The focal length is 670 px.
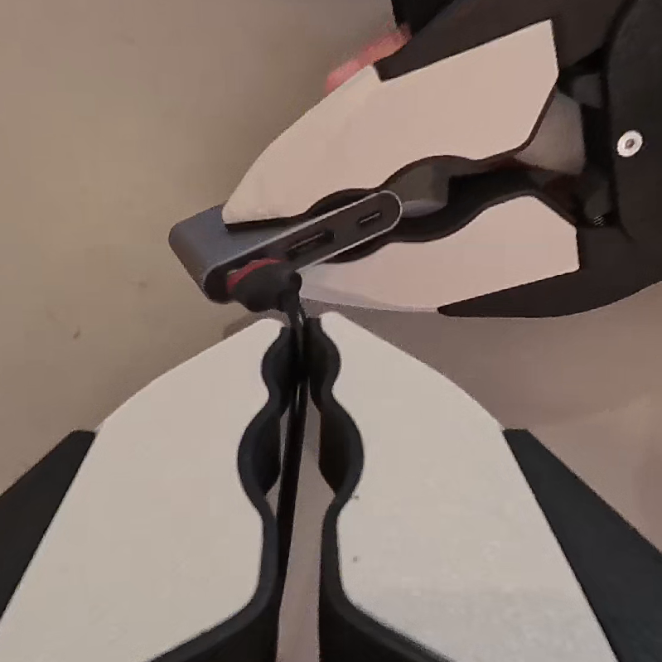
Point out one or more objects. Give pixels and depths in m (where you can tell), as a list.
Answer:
- red-ringed plug (263, 277): 0.165 m
- thin black cable (292, 446)

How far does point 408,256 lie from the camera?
185 mm

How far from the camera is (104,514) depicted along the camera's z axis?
0.259 ft

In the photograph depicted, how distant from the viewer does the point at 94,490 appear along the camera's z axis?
3.25 inches

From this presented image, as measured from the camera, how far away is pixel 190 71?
0.286 meters

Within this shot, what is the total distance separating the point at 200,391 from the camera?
0.101m

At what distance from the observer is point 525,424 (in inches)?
10.96

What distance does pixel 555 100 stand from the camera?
18.6cm
